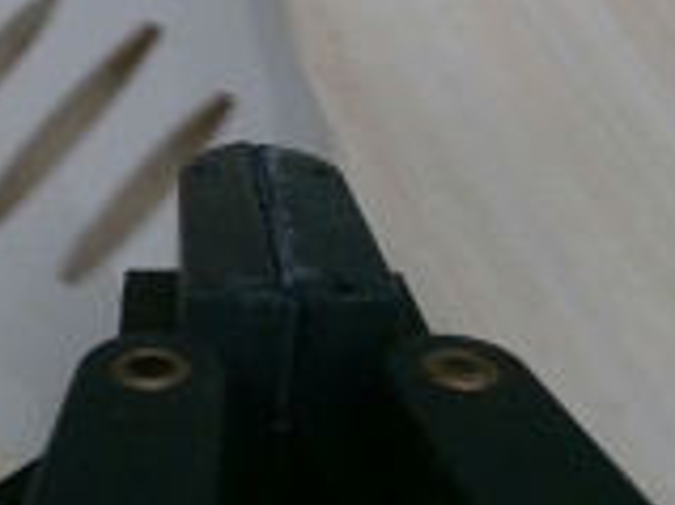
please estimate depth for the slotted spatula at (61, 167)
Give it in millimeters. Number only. 181
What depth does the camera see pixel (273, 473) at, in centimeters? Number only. 8.1
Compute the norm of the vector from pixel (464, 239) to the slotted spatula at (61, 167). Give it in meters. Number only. 0.082
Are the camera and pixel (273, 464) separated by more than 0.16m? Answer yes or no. no
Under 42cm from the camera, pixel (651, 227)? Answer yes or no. yes
